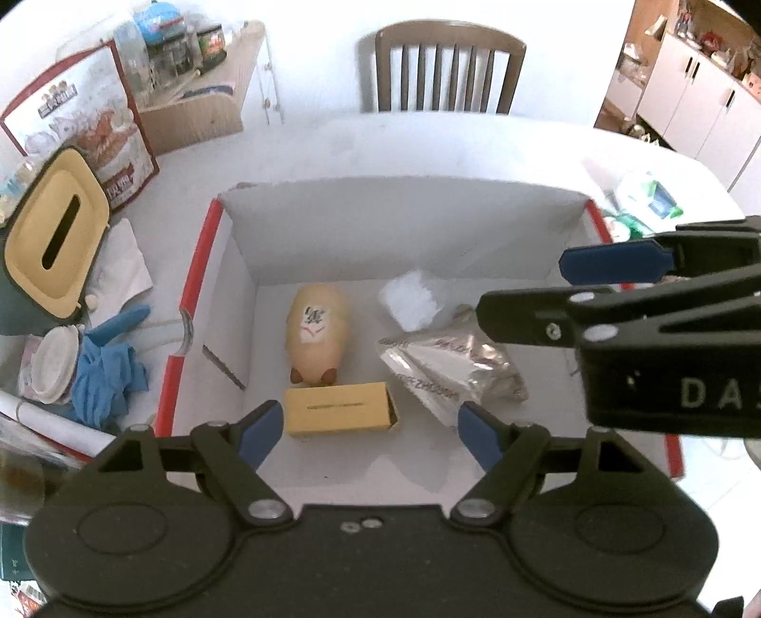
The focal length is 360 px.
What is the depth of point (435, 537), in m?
0.05
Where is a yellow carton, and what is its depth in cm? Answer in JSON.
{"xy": [340, 408], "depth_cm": 21.0}
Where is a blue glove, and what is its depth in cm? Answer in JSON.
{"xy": [107, 376], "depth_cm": 21.7}
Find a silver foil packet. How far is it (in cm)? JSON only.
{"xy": [452, 366], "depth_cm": 21.4}
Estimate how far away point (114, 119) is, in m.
0.27
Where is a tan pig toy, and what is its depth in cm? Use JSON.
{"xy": [319, 328], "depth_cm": 21.8}
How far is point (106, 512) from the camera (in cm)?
4.7
